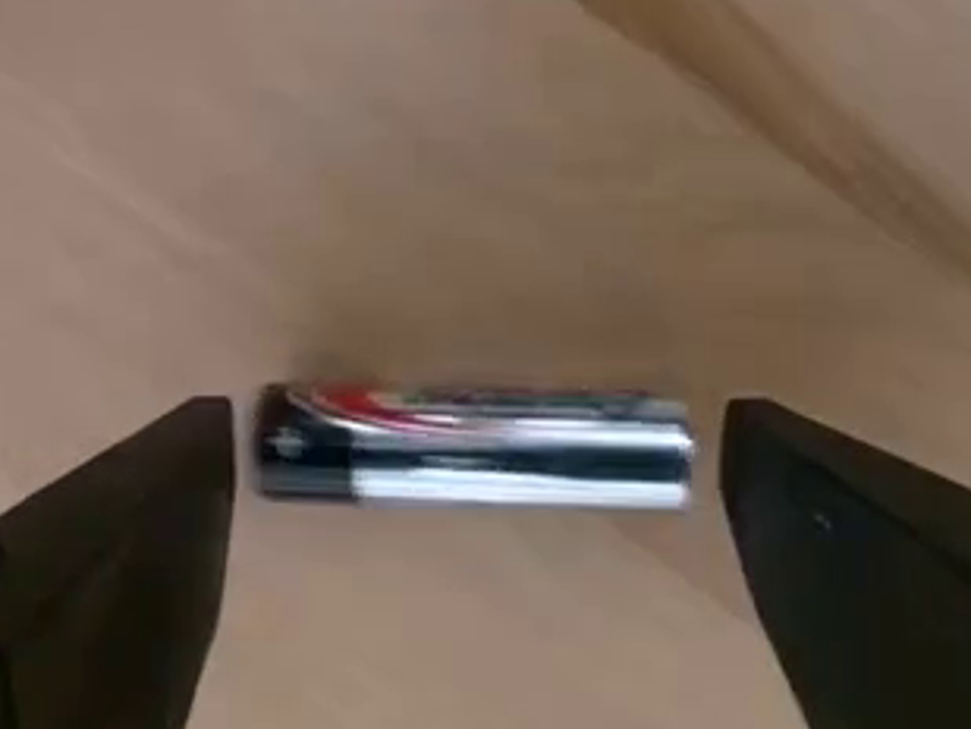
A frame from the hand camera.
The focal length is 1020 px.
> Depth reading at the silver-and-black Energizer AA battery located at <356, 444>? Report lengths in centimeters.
11.7 cm
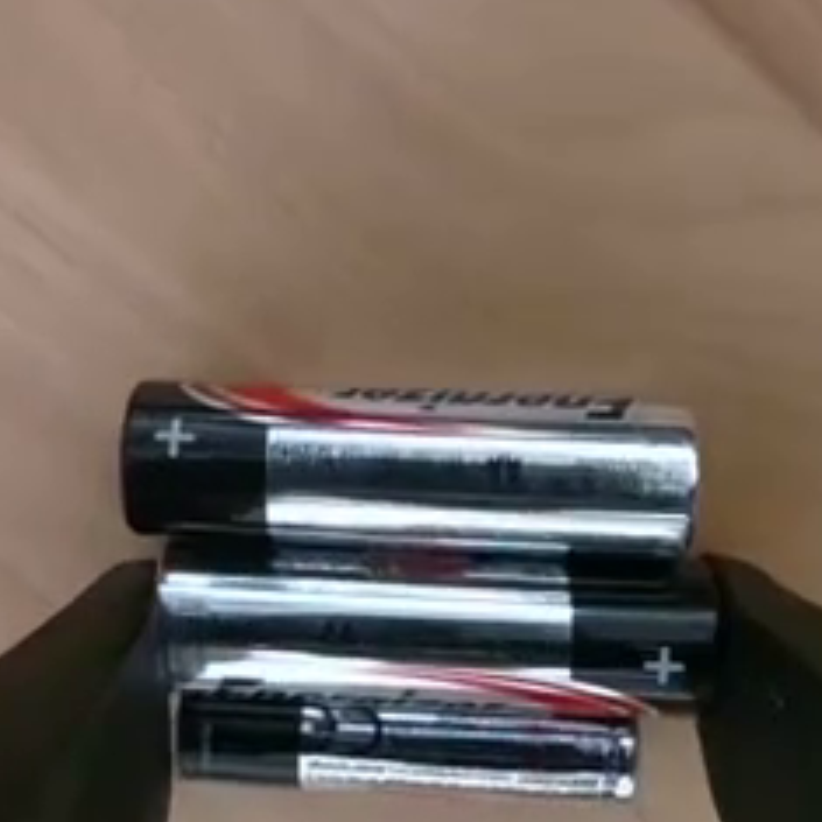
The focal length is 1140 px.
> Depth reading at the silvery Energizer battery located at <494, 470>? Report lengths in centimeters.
9.2 cm
